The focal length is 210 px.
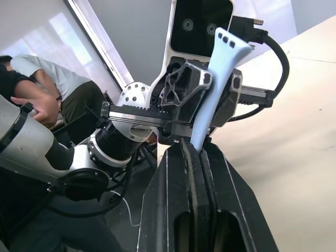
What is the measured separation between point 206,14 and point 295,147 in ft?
0.681

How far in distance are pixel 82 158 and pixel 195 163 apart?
248 mm

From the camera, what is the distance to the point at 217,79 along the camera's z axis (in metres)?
0.075

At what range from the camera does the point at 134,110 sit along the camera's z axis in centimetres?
12.8

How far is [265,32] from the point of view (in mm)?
154

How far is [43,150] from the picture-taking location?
9.70 inches

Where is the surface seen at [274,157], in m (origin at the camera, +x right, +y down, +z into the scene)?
(0.136, 0.040, 0.262)

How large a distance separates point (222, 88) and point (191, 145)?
0.025m

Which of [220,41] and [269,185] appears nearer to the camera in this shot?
[220,41]

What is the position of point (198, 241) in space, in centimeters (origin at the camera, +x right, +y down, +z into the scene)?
(0.9, 3.4, 6.1)

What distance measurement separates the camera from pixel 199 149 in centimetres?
8.0

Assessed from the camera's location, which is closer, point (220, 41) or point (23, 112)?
point (220, 41)

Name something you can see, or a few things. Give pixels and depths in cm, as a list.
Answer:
- strap (212,94): 7.8 cm

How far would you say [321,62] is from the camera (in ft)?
1.372

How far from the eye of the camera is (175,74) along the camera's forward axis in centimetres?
12.2

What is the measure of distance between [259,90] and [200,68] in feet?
0.281

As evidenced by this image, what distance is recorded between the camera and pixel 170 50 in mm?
150

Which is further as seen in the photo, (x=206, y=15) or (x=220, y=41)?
(x=206, y=15)
